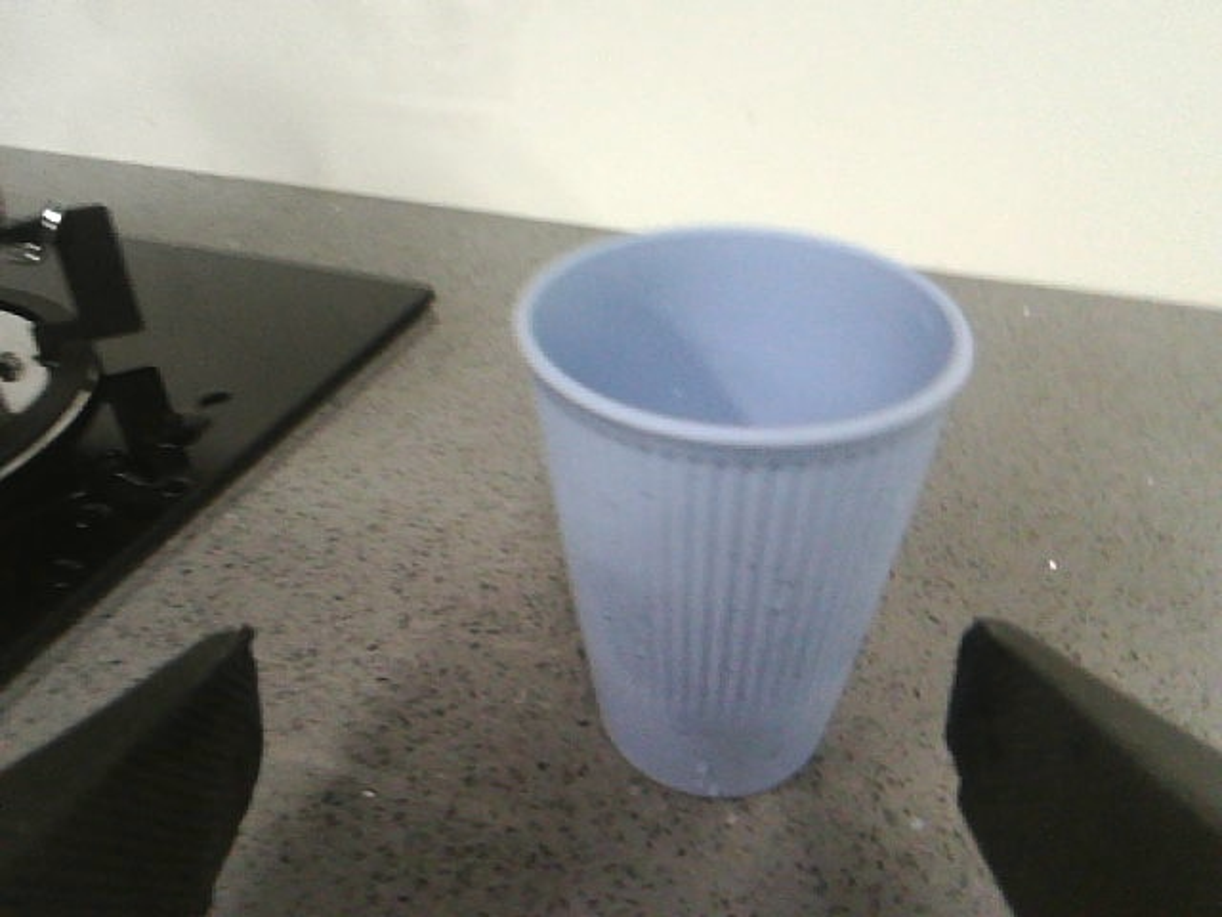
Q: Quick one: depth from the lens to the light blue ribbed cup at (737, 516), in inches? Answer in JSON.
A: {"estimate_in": 6.0}
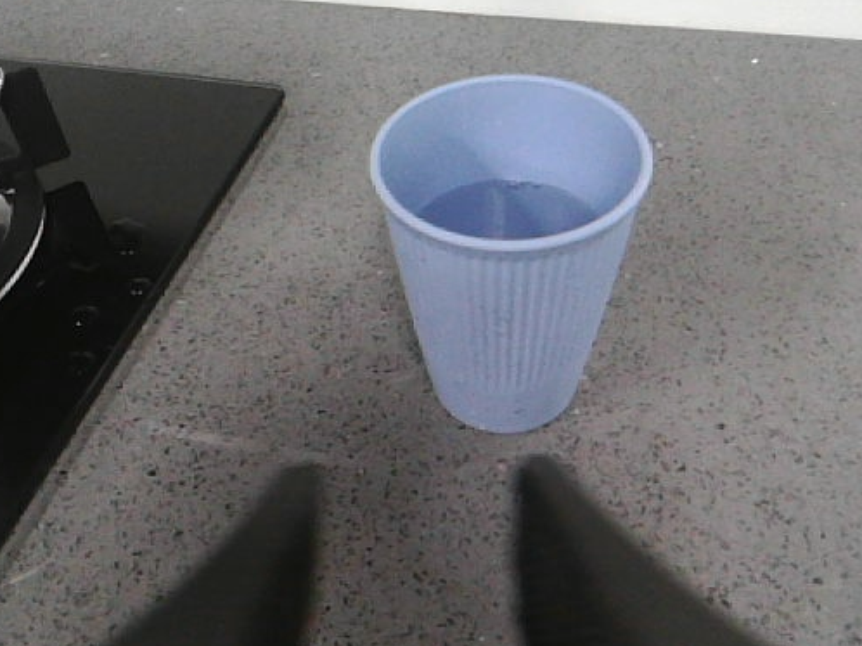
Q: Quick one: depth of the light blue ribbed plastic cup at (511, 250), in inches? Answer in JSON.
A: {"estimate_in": 8.6}
